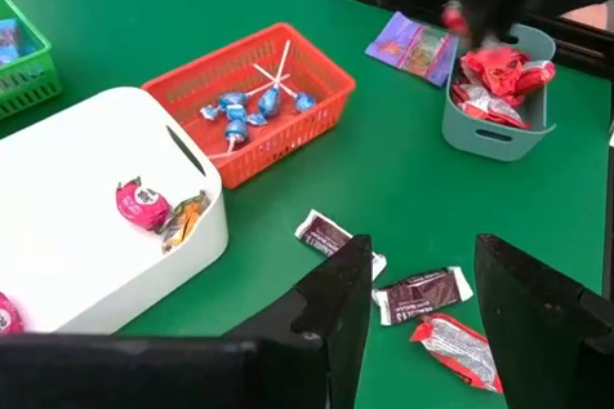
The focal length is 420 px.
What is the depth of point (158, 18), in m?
0.488
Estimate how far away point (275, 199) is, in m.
0.373
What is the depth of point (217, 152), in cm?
38.9
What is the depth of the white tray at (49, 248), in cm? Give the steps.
Real size ≈ 15.2 cm
Opposite edges: (37, 124), (128, 320)
Size in pixels = √((128 - 37)² + (320 - 124)²) = 216 px
Distance from the camera = focal length · real size / size in pixels = 420 · 15.2 / 216 = 29.6 cm
